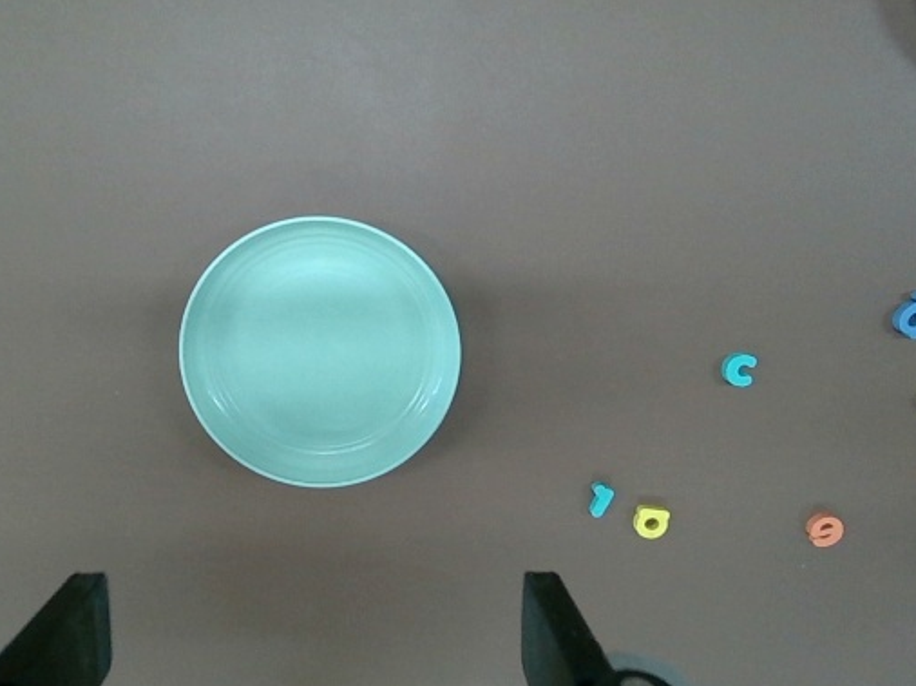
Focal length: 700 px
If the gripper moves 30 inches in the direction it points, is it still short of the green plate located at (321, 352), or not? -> no
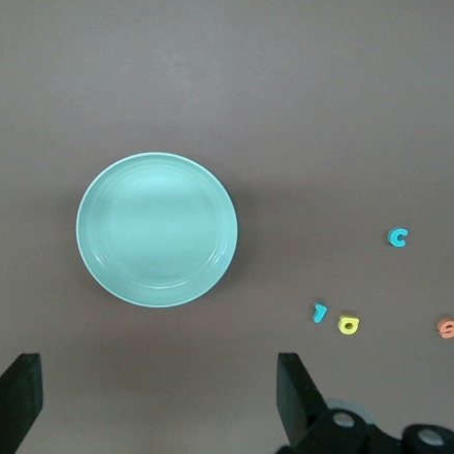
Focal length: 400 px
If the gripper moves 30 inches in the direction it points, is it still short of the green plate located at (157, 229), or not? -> no
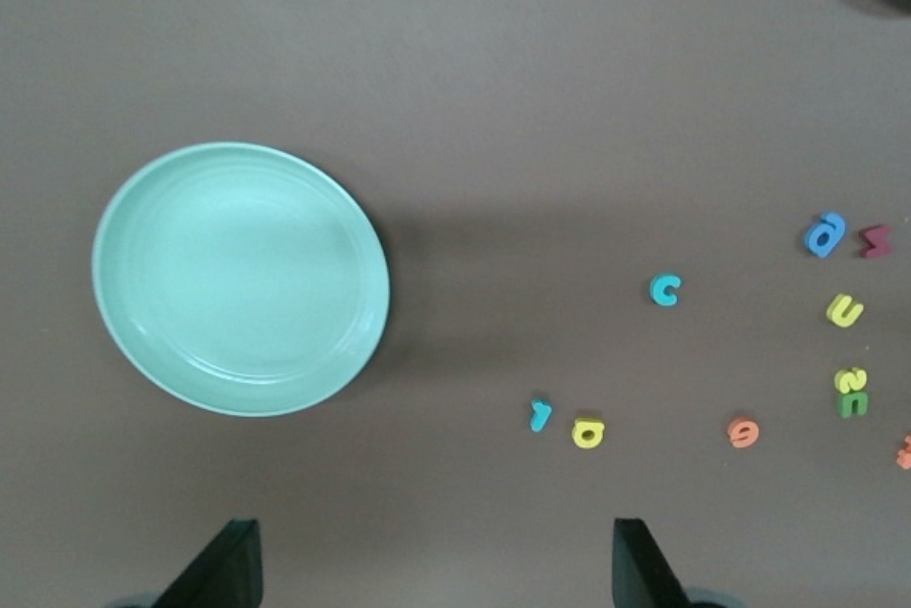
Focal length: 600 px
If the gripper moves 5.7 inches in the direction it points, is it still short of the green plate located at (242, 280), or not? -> yes
